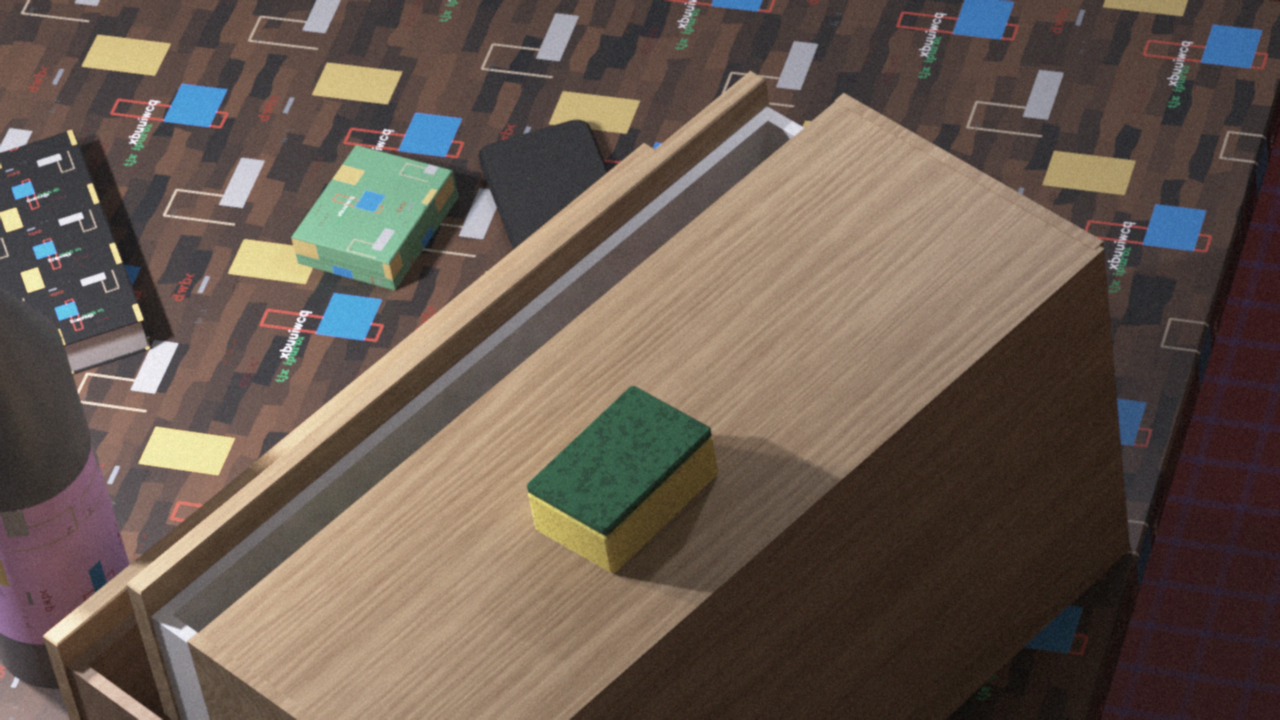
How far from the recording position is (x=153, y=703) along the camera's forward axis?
2996 mm

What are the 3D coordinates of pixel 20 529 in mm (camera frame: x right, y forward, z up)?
(-346, 2953, -95)

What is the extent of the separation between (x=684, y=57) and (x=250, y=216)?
294 mm

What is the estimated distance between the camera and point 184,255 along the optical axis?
3284 millimetres

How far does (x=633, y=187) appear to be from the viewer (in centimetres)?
293.7

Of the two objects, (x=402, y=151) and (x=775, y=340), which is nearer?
(x=775, y=340)

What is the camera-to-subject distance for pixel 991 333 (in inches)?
110.78

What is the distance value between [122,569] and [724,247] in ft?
1.36

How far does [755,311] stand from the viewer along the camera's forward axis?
9.339ft

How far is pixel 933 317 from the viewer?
282.7 cm

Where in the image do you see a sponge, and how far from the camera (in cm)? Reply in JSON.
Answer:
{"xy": [622, 478], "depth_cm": 272.7}

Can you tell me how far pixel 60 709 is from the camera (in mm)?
3043

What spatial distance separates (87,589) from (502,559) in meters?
0.35

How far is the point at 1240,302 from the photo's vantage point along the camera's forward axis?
14.197 ft

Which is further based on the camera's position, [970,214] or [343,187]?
[343,187]

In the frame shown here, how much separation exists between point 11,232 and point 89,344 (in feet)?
0.36

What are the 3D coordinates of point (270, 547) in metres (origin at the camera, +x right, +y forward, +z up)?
(-0.197, 2.827, -0.100)

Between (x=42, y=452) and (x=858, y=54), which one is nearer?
(x=42, y=452)
